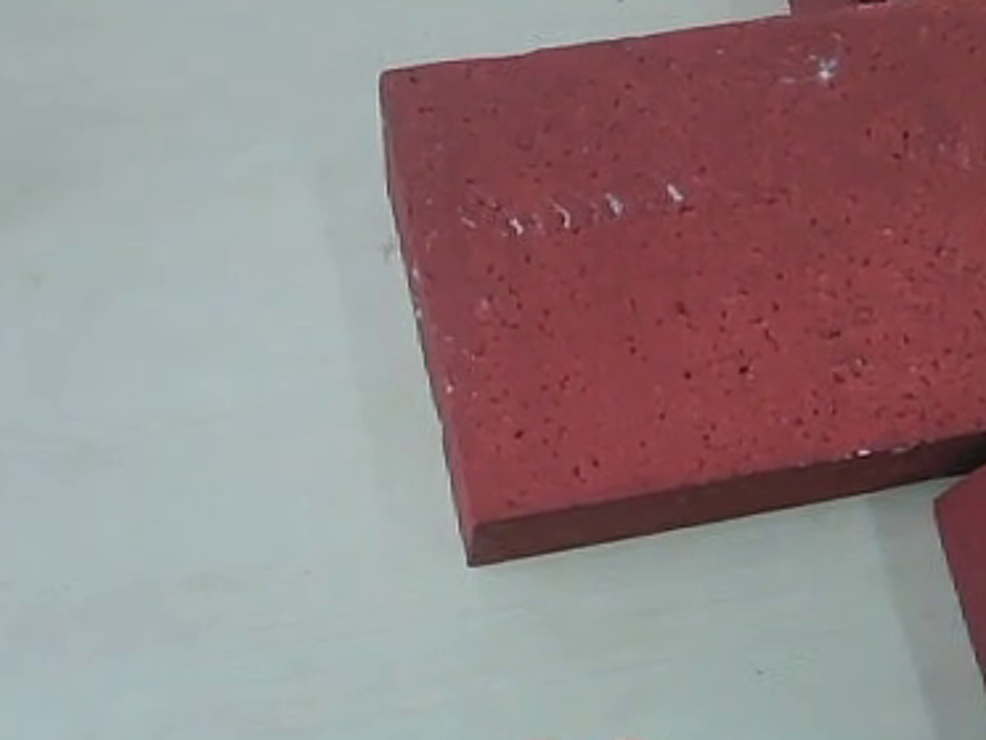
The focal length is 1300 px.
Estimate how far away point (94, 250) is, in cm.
35.6
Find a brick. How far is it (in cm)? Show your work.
Position in the image: (769, 263)
Edges: (841, 12), (930, 476)
Apparent span = √((930 - 841)² + (476 - 12)²) = 472 px
Physical span ≈ 12.2 cm
Distance = focal length × physical span / apparent span = 1300 × 12.2 / 472 = 33.6 cm
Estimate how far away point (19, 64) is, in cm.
36.9
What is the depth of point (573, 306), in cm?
31.2
